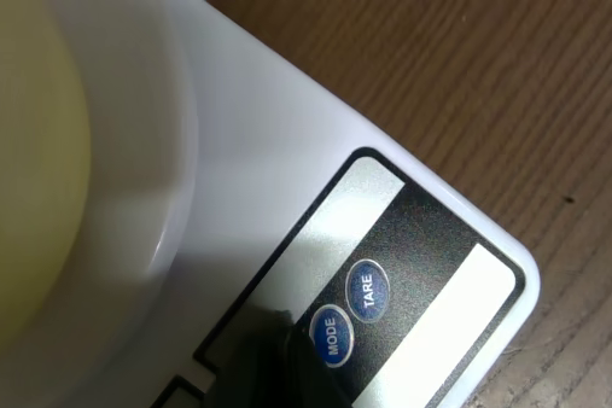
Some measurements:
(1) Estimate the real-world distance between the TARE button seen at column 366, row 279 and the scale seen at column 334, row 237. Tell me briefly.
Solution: Somewhere around 0.013 metres.
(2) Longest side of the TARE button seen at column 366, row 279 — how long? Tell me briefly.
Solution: My estimate is 0.015 metres.
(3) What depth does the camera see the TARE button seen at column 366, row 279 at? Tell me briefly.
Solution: 0.096 metres or so.
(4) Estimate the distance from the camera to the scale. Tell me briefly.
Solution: Looks like 0.097 metres.
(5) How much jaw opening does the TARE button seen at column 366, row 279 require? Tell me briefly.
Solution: 0.011 metres
